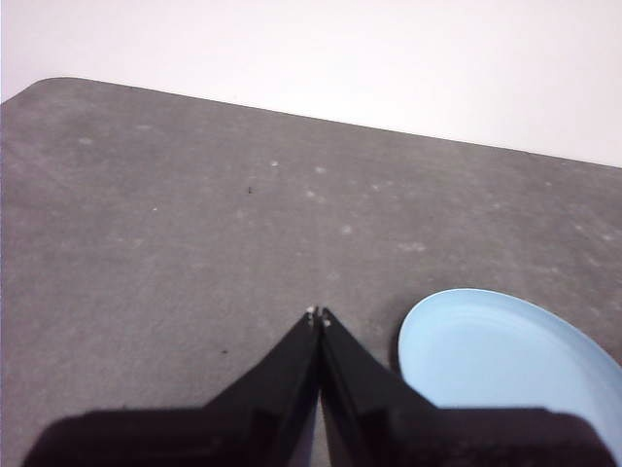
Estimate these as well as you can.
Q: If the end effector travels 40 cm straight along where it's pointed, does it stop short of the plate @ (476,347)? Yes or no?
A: no
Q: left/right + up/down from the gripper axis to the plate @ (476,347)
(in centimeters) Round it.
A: right 14 cm, down 16 cm
